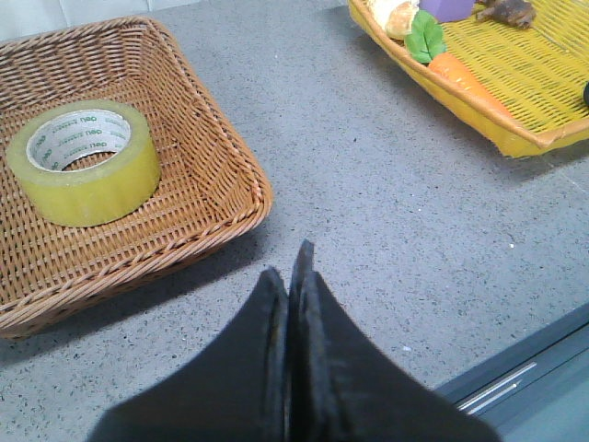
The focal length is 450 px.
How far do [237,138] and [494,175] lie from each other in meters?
0.249

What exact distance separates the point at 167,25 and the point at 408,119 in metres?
0.374

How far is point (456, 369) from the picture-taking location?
0.311 metres

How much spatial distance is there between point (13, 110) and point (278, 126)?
11.14 inches

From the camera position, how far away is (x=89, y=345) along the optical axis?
12.68 inches

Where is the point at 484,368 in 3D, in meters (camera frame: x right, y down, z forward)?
(0.130, 0.115, 0.312)

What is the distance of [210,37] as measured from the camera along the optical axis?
623 mm

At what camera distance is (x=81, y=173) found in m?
0.345

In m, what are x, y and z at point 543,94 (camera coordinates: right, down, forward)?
(0.281, -0.120, 0.515)

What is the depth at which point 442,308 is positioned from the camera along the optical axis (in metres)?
0.342

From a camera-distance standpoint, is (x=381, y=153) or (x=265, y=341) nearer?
(x=265, y=341)

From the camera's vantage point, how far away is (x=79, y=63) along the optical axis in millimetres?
498

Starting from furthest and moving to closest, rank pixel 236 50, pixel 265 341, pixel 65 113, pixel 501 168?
pixel 236 50, pixel 501 168, pixel 65 113, pixel 265 341

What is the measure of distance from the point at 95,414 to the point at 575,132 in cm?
42.1

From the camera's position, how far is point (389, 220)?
1.314ft

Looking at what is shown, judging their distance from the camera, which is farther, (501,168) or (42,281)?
(501,168)

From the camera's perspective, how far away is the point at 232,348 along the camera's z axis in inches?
3.12

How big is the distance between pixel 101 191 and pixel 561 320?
360mm

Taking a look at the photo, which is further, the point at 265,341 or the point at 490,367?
the point at 490,367

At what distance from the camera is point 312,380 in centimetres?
7.3

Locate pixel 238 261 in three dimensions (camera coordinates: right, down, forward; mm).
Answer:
(-46, 50, 371)

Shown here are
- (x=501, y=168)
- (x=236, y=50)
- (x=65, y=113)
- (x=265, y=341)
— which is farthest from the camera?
(x=236, y=50)

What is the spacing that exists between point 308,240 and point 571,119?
0.324 m
